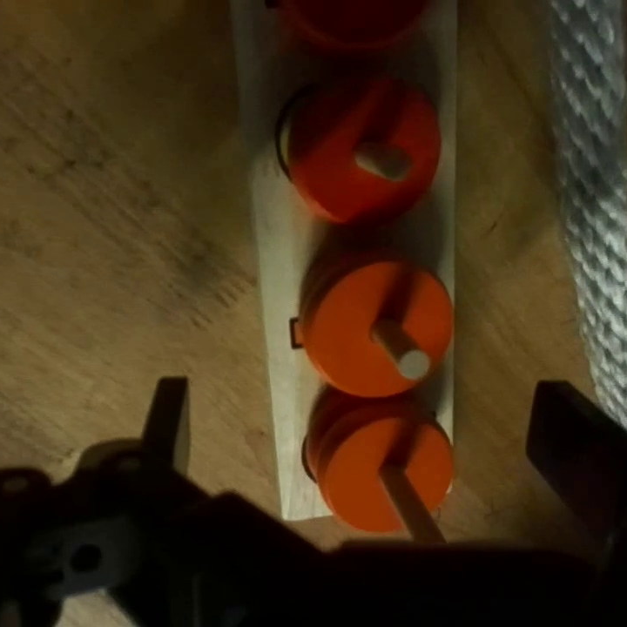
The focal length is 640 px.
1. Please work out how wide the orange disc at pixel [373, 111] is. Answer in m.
0.036m.
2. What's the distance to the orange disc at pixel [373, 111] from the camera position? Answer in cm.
14.4cm.
